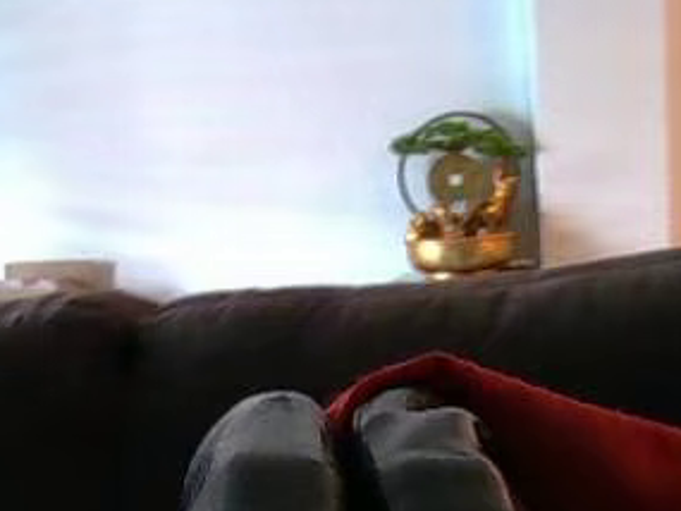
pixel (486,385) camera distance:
9.3 cm
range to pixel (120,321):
74.1 cm
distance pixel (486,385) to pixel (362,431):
1.4 cm
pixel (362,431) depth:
8.5 cm
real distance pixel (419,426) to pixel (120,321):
68.2 cm
